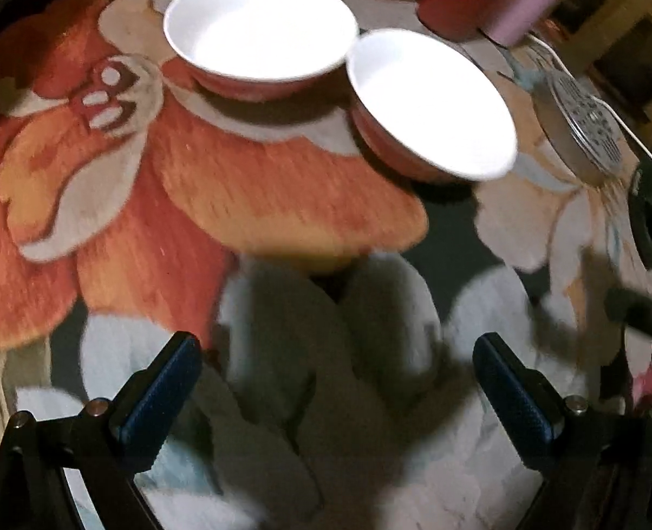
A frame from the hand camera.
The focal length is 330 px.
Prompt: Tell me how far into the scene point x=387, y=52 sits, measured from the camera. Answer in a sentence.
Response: Its depth is about 171 mm.

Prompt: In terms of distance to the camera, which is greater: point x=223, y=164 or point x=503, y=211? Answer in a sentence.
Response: That's point x=503, y=211.

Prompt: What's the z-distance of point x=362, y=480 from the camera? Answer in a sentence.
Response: I'd estimate 146 mm.

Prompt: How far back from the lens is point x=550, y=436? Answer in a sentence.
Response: It's about 58 mm away.

